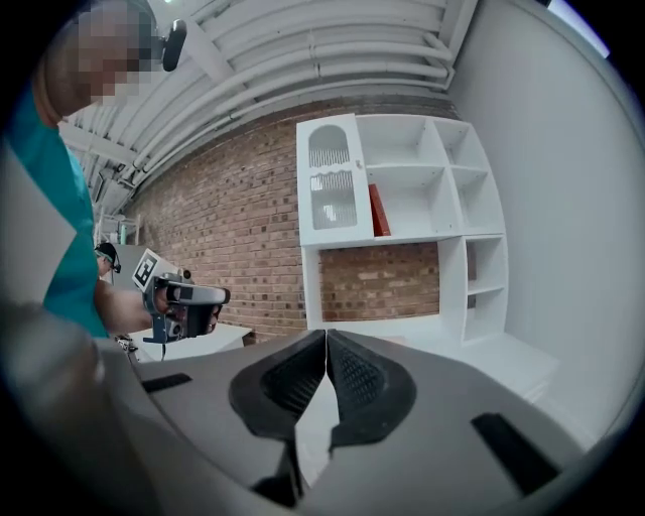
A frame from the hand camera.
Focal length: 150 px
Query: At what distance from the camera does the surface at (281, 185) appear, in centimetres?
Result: Approximately 98.8 cm
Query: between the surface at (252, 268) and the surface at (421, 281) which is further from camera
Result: The surface at (252, 268)
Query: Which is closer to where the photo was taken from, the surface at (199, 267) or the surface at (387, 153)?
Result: The surface at (387, 153)
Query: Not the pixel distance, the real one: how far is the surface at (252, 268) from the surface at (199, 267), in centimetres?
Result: Approximately 61.0 cm
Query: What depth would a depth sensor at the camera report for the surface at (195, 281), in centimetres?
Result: Approximately 114.3 cm
